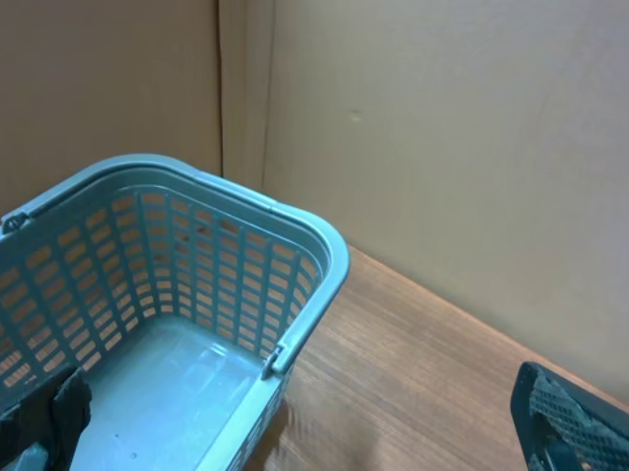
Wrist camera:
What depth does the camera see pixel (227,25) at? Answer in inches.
25.5 inches
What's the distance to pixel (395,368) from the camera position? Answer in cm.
63.6 centimetres
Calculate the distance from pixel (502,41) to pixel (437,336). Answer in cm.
43.6 centimetres
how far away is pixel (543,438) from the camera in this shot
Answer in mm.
85 millimetres
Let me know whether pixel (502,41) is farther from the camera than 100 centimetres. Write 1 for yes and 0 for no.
0
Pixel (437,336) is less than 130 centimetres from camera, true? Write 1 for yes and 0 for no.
1
